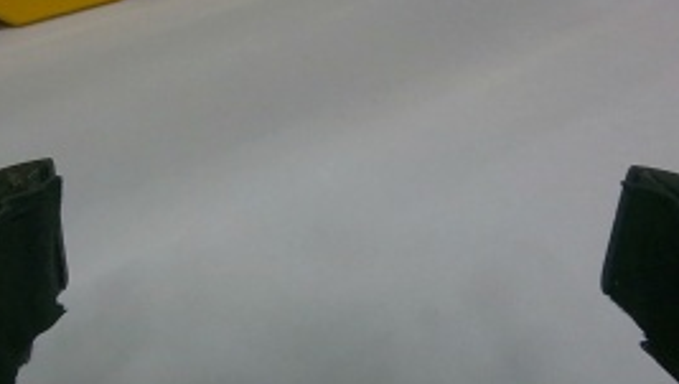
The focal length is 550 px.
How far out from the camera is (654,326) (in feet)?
0.275

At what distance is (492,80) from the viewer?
23.6 cm

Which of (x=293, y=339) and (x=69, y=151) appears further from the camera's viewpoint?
(x=69, y=151)

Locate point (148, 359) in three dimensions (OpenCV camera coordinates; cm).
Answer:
(-4.7, 4.1, 13.3)

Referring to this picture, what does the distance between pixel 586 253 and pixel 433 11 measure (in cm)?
14.4

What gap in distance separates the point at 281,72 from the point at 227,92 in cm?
2.5

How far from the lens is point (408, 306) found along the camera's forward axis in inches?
6.09

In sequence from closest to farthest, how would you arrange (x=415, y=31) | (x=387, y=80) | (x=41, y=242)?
(x=41, y=242) < (x=387, y=80) < (x=415, y=31)

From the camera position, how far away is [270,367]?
137 millimetres

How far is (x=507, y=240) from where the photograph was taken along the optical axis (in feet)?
0.579

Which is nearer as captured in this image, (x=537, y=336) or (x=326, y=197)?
(x=537, y=336)

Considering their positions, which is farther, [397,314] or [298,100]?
[298,100]

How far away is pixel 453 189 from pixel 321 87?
6.7 centimetres

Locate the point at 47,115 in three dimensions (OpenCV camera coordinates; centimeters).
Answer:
(-10.4, -2.7, 18.5)

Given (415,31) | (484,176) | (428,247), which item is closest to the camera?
(428,247)

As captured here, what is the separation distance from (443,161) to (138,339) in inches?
4.56

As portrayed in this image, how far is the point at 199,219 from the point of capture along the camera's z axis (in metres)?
0.164

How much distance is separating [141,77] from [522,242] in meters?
0.149

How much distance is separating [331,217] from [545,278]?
0.064 meters

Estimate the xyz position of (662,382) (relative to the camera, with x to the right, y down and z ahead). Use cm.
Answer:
(8.1, 4.8, 15.1)

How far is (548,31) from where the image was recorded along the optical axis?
0.270 metres

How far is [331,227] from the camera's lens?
0.169 m

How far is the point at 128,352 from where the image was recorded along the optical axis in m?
0.134
